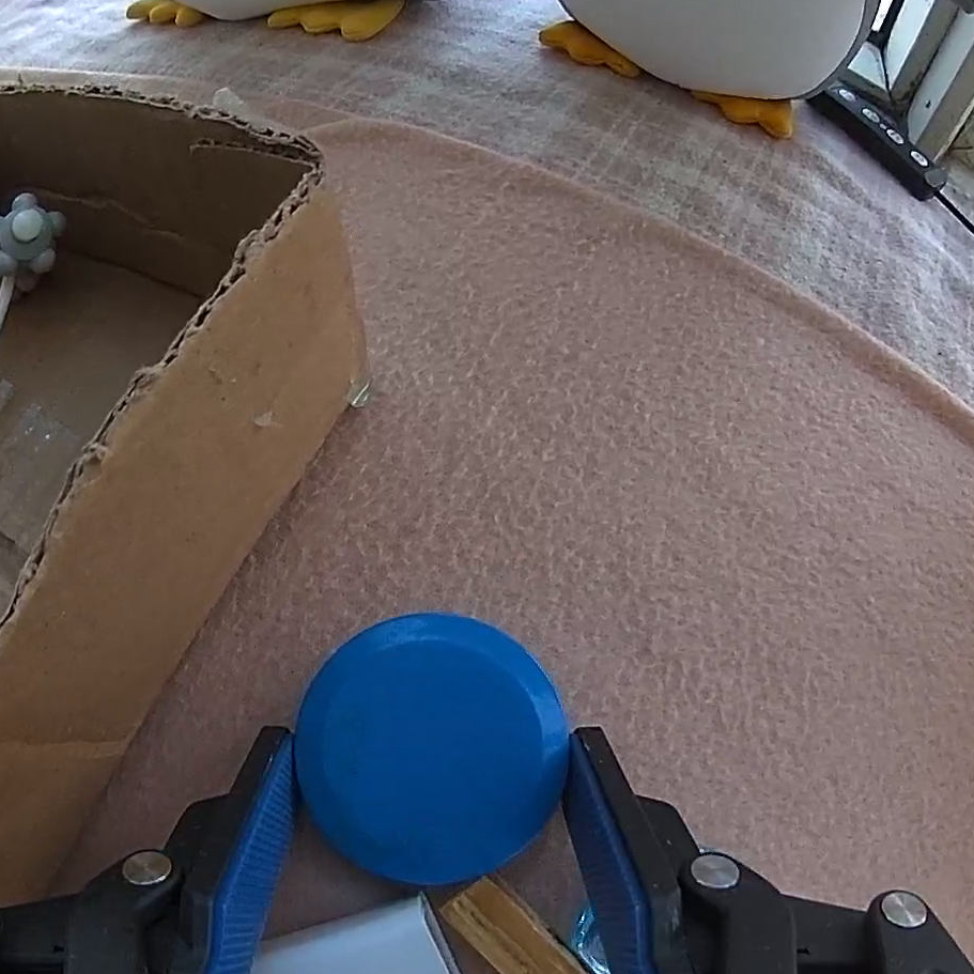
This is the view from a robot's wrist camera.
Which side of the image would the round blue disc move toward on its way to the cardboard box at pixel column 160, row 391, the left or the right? left
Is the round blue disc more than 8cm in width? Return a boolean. false
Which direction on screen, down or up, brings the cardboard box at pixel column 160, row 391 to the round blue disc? down
